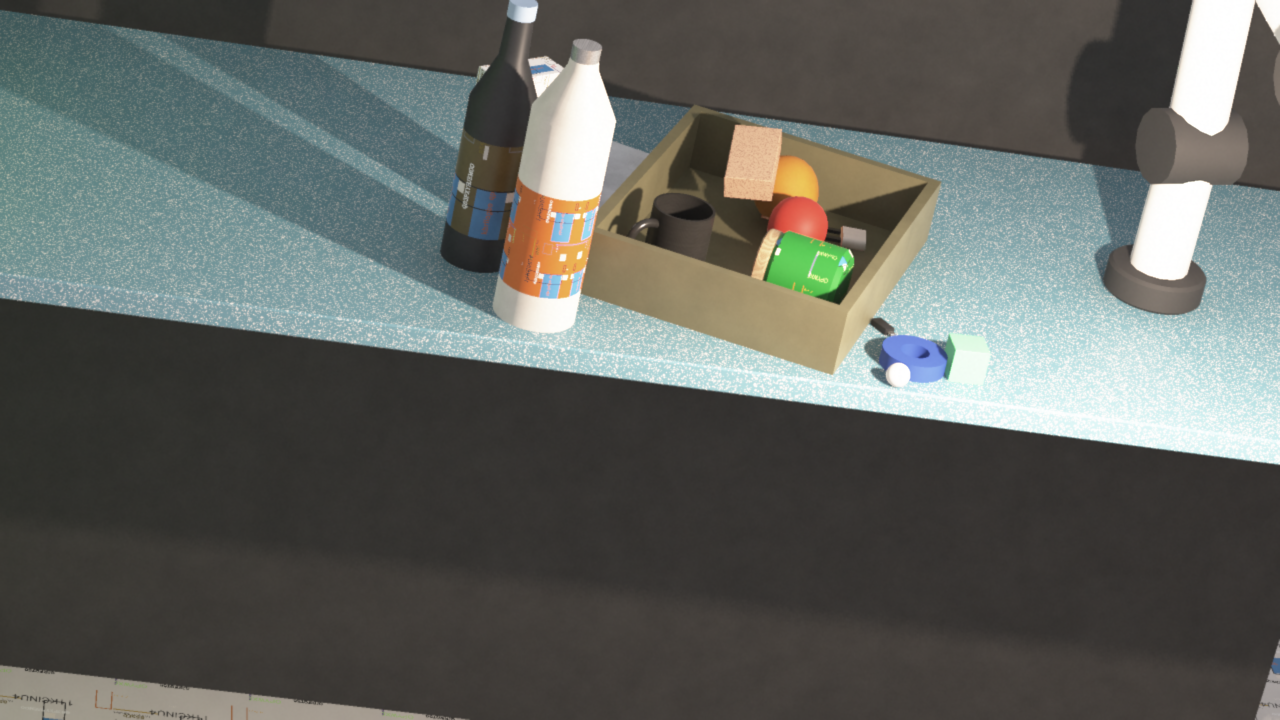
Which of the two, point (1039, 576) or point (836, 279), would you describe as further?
point (1039, 576)

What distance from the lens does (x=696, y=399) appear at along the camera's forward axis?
5106 mm

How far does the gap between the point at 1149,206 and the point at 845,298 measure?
465 millimetres

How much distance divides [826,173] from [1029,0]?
0.426 m

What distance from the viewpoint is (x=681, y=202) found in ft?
14.466

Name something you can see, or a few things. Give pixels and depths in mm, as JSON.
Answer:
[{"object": "jar", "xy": [804, 265], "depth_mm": 4332}, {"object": "ball", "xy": [897, 374], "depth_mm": 4272}]

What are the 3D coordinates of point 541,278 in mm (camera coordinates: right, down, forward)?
(-102, -85, 4213)

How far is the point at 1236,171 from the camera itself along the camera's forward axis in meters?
4.525

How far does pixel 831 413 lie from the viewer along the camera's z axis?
202.03 inches

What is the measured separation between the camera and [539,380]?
16.648 feet

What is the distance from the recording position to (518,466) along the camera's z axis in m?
5.130

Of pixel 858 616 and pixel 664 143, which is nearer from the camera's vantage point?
pixel 664 143

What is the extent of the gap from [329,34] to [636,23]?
367mm

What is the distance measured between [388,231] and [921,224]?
24.07 inches

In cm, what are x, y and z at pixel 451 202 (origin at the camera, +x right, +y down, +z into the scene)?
(-20.1, -16.8, 432.8)

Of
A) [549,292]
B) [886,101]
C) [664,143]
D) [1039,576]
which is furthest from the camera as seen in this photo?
[1039,576]

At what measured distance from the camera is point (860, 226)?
462.2 cm

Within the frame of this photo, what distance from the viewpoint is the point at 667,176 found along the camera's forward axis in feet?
15.020
